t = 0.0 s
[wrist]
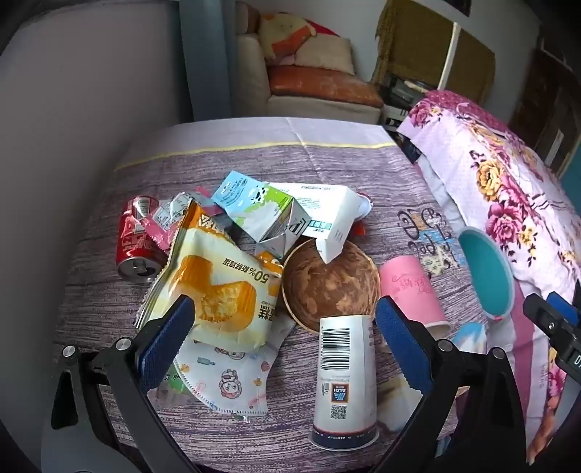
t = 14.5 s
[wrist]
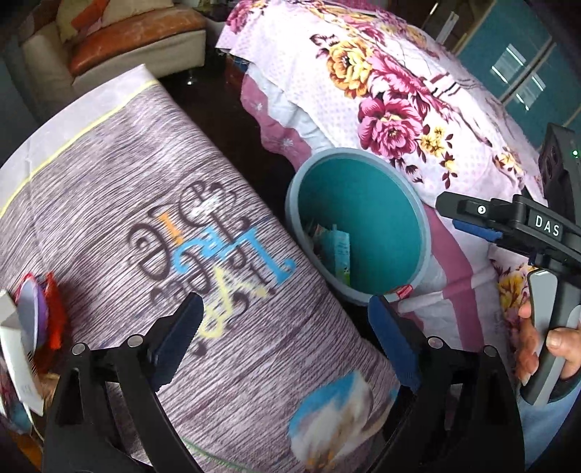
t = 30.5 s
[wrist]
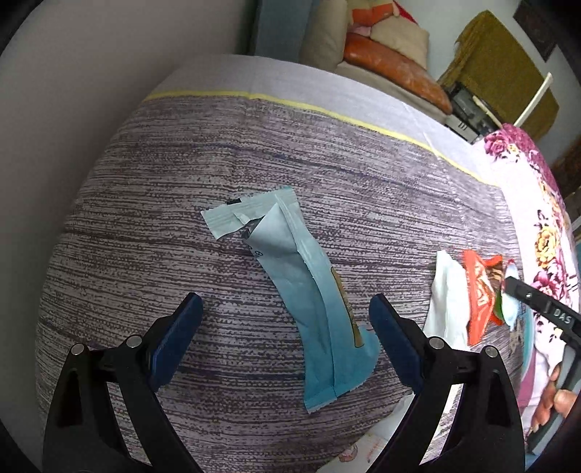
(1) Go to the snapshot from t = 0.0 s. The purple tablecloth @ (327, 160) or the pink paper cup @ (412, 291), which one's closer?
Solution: the pink paper cup
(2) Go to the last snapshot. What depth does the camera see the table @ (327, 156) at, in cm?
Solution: around 19.2 centimetres
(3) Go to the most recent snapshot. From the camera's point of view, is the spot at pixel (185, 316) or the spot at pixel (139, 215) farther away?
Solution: the spot at pixel (139, 215)
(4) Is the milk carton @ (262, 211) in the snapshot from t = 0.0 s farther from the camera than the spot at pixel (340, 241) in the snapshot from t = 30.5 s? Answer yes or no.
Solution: yes
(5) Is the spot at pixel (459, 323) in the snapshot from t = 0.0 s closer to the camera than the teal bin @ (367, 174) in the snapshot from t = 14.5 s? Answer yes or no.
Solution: yes
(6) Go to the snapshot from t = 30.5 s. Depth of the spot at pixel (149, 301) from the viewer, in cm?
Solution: around 11.5 centimetres
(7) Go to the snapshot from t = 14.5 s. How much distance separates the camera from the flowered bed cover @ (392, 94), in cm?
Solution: around 27.0 centimetres
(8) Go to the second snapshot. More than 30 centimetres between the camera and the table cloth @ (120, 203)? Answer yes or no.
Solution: no
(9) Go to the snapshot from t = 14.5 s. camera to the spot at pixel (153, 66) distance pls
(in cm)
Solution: around 63.5 centimetres
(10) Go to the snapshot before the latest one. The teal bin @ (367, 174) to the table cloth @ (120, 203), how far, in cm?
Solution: around 35.9 centimetres
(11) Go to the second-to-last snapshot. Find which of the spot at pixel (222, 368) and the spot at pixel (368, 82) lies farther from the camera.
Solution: the spot at pixel (368, 82)
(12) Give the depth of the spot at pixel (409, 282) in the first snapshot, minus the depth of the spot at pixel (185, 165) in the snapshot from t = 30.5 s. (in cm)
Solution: 2.6 centimetres
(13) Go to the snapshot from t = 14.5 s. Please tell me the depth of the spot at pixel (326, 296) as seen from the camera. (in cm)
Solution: around 18.8 centimetres
